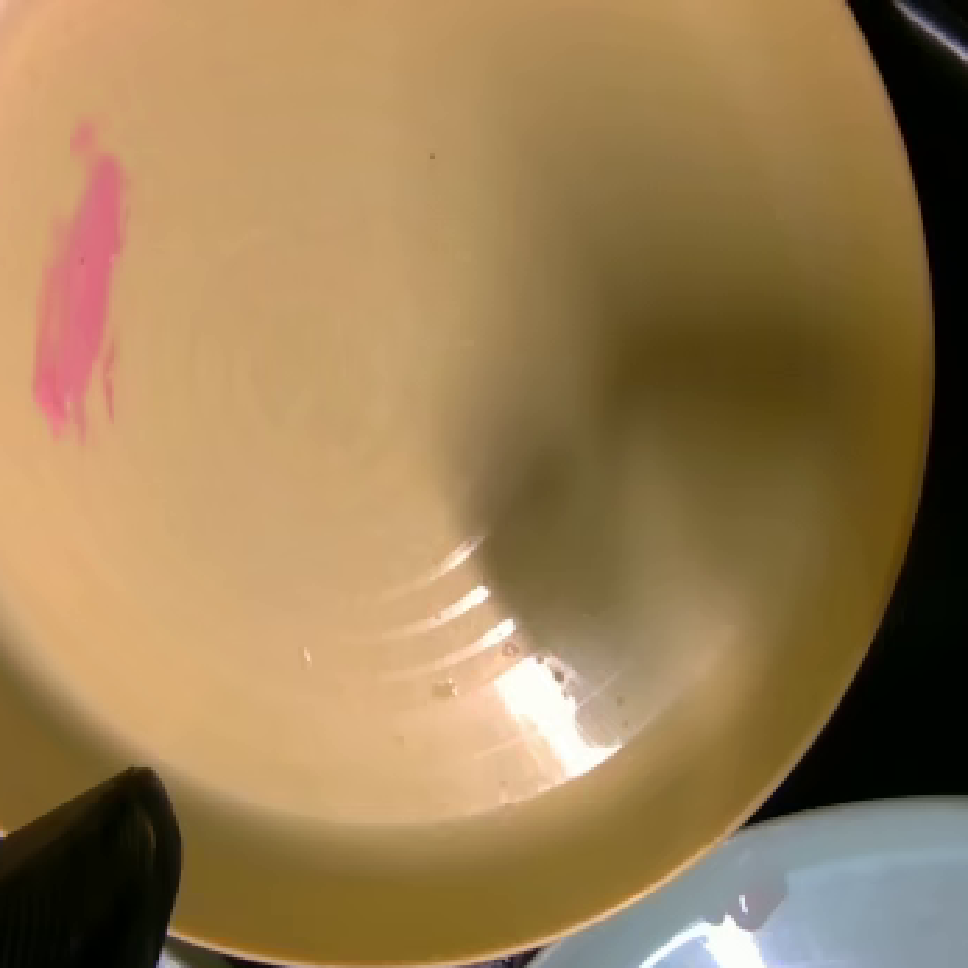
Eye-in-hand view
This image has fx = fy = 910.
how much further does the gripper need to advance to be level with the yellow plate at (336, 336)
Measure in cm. About 7.3 cm.
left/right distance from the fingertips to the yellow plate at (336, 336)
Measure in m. Left: 0.043 m.
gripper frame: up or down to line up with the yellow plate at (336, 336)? Up.
